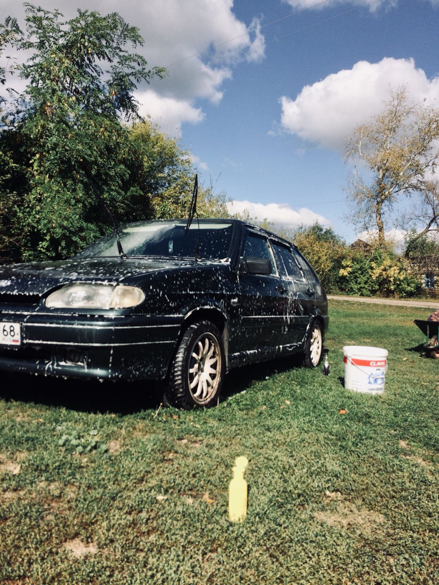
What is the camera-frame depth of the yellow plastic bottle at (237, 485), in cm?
225.4
